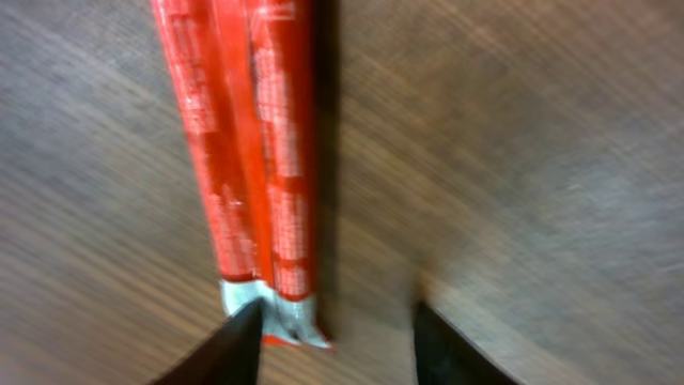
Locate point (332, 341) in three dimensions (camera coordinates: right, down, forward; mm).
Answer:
(-2, 46, 107)

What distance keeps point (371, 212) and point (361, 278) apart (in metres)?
0.021

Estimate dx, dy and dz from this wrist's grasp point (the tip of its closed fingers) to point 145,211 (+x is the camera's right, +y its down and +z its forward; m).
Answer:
(-0.053, -0.030, 0.000)

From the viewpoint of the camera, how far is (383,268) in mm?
89

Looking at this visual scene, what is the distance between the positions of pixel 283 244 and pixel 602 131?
6.8 cm

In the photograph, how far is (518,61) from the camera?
61 mm

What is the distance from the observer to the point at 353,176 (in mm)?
78

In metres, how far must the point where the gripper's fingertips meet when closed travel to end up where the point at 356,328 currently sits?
0.010

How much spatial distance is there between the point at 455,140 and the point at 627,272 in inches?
1.97

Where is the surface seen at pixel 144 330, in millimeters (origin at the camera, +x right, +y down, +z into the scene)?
(-70, 50, 124)

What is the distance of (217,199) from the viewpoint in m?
0.079

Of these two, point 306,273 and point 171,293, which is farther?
point 171,293

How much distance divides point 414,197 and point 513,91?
0.029m

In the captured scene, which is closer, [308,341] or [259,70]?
[259,70]

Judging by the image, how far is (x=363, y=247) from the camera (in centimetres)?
8.7

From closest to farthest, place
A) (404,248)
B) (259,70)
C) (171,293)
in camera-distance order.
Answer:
(259,70)
(404,248)
(171,293)

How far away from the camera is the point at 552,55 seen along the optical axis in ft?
0.194

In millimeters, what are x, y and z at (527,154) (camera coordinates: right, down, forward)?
(37, -7, 68)

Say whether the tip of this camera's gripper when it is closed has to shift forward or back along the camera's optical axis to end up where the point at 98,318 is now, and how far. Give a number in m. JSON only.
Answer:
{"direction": "forward", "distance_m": 0.031}

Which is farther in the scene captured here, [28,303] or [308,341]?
[28,303]

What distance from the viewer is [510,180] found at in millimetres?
71

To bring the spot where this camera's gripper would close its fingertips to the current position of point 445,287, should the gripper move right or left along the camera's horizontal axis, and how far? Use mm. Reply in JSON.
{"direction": "right", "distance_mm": 27}

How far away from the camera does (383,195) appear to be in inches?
3.09

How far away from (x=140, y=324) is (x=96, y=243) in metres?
0.036

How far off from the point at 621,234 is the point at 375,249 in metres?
0.053

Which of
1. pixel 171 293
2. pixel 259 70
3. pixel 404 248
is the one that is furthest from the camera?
pixel 171 293

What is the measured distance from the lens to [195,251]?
0.099 metres
